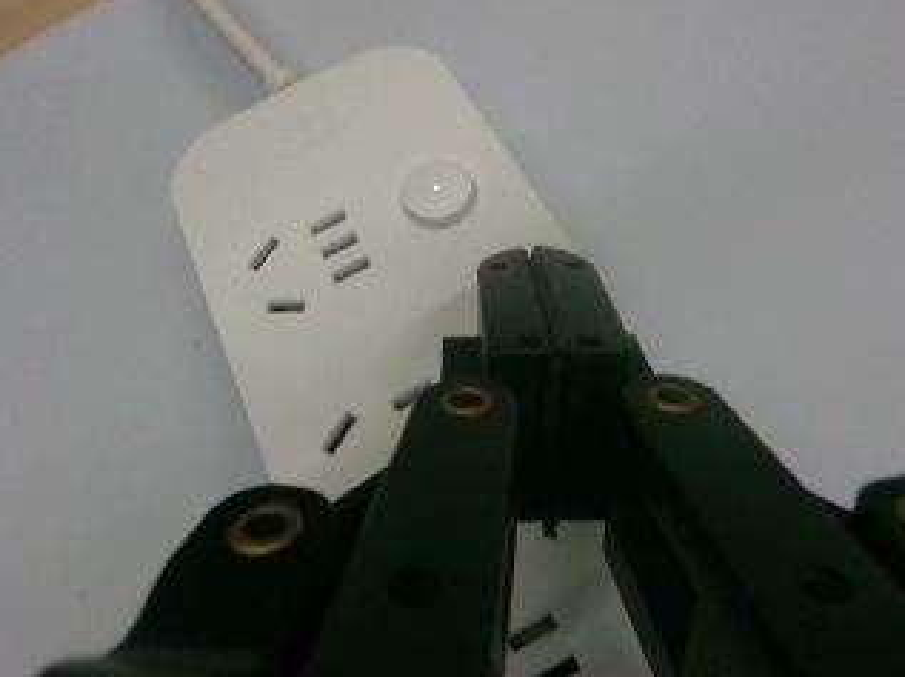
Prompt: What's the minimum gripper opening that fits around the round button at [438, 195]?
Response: Around 1.5 cm across.

